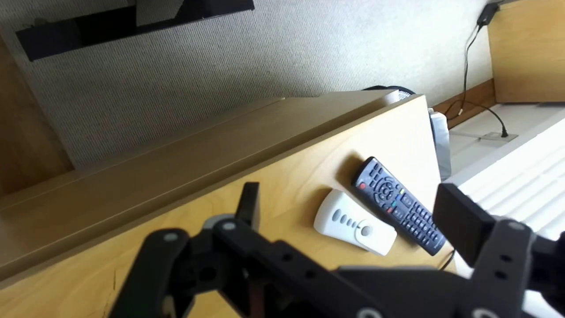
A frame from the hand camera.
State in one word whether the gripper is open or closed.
Open

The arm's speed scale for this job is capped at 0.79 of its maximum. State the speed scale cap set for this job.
The speed scale is capped at 0.79 of the arm's maximum.

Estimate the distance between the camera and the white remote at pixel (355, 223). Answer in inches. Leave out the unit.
16.4

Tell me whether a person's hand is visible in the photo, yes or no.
No, none is visible.

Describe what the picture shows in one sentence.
A black gripper is above a light wooden surface holding a white remote and a dark remote, with a textured pale wall and some cables beyond.

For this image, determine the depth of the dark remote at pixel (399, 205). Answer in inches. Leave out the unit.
17.8

